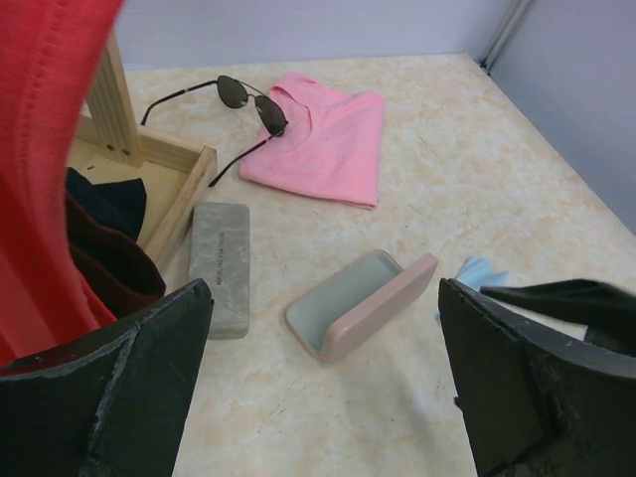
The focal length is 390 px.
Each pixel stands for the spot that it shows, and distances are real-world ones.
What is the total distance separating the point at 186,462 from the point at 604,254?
0.65 m

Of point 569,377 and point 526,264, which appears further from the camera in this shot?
point 526,264

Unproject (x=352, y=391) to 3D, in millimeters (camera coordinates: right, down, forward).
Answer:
(31, 163, 415)

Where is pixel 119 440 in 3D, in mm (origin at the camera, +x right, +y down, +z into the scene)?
(-44, 44, 84)

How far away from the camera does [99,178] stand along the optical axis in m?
0.49

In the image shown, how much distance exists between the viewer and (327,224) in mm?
529

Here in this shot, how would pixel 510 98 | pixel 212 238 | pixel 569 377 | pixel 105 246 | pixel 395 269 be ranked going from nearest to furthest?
pixel 569 377, pixel 105 246, pixel 212 238, pixel 395 269, pixel 510 98

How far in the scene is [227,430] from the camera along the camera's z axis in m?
0.37

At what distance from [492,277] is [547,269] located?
0.336ft

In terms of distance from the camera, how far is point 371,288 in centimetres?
48.8

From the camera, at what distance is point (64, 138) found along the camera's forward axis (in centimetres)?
8.4

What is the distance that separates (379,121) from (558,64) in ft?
1.43

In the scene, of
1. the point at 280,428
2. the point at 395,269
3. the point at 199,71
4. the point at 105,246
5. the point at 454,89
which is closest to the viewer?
the point at 105,246

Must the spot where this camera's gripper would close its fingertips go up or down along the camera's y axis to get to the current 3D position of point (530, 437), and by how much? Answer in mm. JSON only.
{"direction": "down", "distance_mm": 24}

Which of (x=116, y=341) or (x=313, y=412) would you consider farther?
(x=313, y=412)

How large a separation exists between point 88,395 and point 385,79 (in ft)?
2.55

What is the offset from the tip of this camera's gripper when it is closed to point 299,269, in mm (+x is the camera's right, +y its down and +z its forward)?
(-30, 19, 333)

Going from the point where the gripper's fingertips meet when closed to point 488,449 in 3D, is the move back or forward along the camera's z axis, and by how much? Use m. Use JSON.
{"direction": "back", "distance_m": 0.045}

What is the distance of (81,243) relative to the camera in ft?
0.65

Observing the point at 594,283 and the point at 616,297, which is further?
the point at 594,283

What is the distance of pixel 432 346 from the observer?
1.518ft

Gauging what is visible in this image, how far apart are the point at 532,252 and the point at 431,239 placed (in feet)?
0.54

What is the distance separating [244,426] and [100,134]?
382mm

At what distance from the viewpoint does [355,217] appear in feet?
1.79

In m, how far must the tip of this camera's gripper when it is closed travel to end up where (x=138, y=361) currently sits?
0.07

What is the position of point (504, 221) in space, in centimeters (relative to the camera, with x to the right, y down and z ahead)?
(28.4, -2.8, 60.5)

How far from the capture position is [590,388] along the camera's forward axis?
2.50 inches
